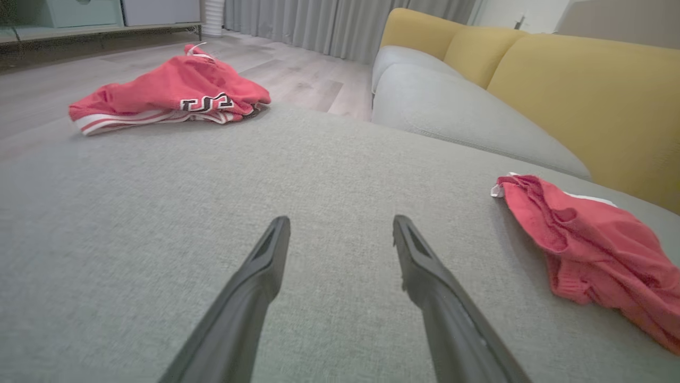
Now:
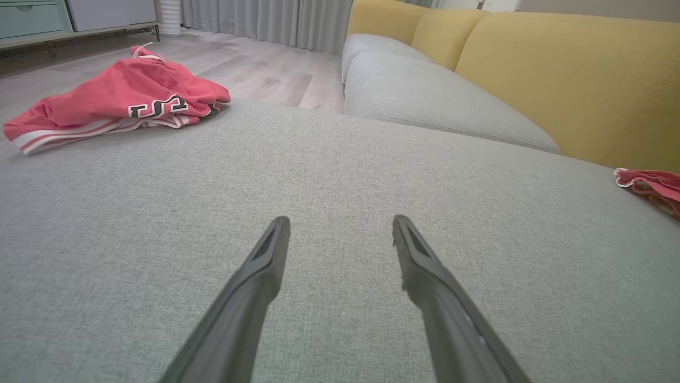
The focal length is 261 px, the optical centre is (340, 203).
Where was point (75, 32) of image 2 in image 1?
[126, 26]
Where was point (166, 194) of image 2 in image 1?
[211, 183]
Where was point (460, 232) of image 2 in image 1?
[486, 247]
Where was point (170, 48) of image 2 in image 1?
[211, 48]
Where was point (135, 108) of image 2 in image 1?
[186, 102]
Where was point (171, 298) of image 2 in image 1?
[212, 278]
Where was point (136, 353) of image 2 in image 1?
[178, 324]
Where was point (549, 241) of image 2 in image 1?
hidden
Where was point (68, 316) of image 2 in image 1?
[119, 283]
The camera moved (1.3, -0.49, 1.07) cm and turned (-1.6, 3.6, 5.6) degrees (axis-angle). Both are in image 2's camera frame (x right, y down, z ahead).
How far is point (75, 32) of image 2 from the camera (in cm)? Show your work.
In image 1: (126, 26)
Lens distortion: too large to triangulate
Depth ≈ 151.1 cm
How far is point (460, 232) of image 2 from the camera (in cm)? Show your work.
In image 1: (486, 247)
Lens distortion: small
With the camera's turn undone = (486, 247) rotated by (1.6, -3.6, -5.6) degrees = (468, 225)
Parallax in x = 468 - 460 = 8 px, too small to triangulate
Depth ≈ 23.6 cm
